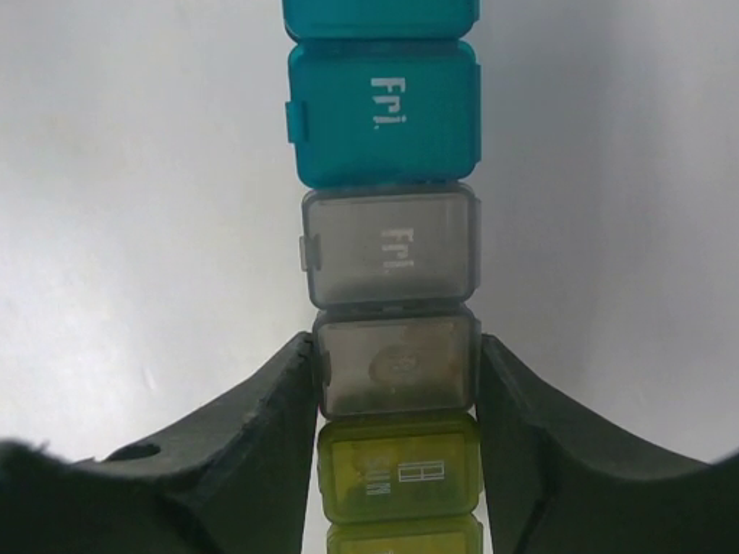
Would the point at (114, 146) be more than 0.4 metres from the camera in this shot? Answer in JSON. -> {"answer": false}
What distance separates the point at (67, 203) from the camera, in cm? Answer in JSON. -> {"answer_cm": 18.9}
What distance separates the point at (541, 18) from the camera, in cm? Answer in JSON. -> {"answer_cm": 15.4}
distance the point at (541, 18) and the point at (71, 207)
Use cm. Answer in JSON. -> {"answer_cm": 15.8}
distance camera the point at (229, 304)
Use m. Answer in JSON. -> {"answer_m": 0.184}
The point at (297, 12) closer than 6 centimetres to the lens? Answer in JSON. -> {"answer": false}
